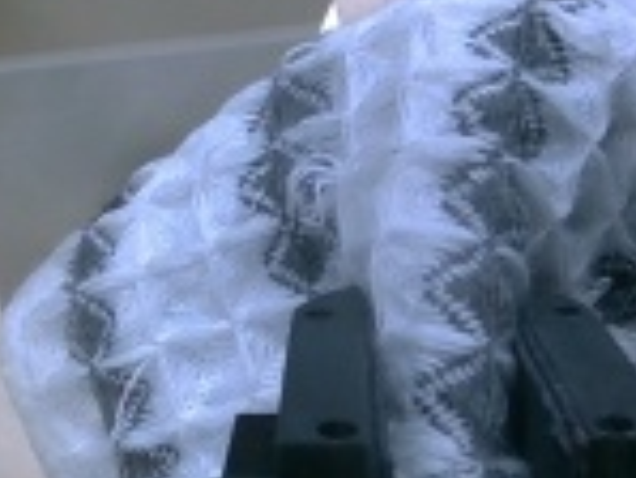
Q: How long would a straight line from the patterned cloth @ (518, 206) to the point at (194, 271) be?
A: roughly 4.4 centimetres
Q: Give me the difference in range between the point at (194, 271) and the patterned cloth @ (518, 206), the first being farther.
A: By about 2.5 centimetres.
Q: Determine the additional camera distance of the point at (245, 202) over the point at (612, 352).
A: That's about 4.0 centimetres.
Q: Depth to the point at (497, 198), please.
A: Somewhere near 9.3 centimetres.
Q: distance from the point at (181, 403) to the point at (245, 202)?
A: ~2.9 centimetres
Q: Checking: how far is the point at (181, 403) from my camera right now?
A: About 11.0 centimetres from the camera.
